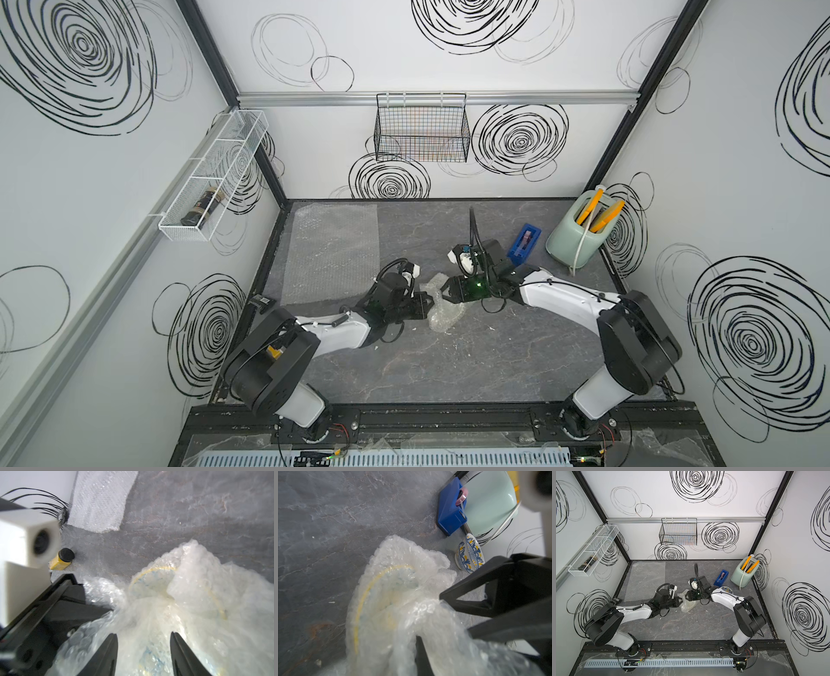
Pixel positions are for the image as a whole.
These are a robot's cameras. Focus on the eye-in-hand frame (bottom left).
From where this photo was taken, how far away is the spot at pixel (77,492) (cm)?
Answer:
The spot at pixel (77,492) sits about 41.5 cm away.
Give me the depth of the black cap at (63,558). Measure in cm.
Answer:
Close to 38.8 cm.
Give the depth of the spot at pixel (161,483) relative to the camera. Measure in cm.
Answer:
It's about 20.4 cm away.
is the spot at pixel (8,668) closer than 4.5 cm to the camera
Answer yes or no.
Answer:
No
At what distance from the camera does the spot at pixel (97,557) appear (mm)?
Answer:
Somewhere near 319 mm.
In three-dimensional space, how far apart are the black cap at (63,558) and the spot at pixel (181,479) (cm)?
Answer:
Best guess: 38.5 cm.
